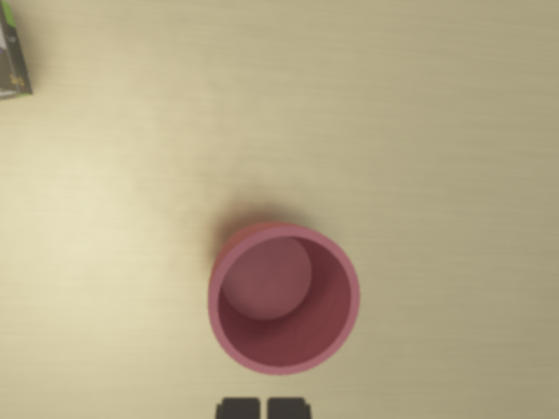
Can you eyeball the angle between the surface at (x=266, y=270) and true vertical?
About 90 deg.
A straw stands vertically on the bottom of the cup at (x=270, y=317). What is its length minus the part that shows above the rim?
About 46 mm.
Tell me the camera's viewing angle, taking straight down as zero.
About 14 deg.
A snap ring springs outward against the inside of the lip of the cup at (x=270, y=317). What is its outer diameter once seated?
About 58 mm.
